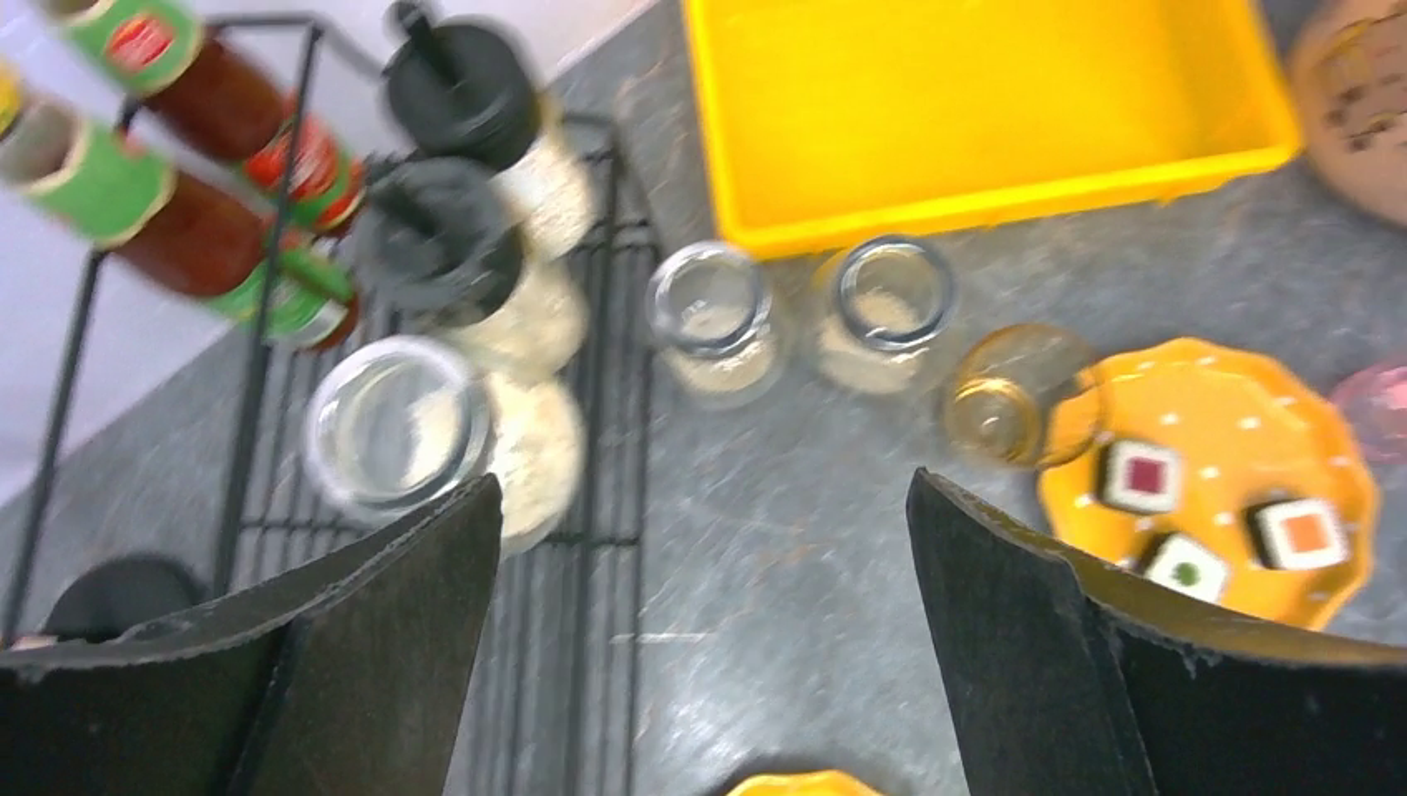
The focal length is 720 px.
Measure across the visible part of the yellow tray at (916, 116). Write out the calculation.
True size ≈ 38.2 cm
Opposite edges: (702, 128), (1296, 128)
Size in the image = 1296 - 702 = 594 px
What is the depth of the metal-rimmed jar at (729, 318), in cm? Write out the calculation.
True size ≈ 7.3 cm
Opposite edges: (659, 349), (774, 300)
Size in the image = sqrt((774 - 659)^2 + (349 - 300)^2) = 125 px
Distance = focal length * true size / size in the image = 720 * 7.3 / 125 = 42.0 cm
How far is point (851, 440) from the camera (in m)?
0.49
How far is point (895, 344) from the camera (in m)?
0.40
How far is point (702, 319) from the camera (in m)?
0.42
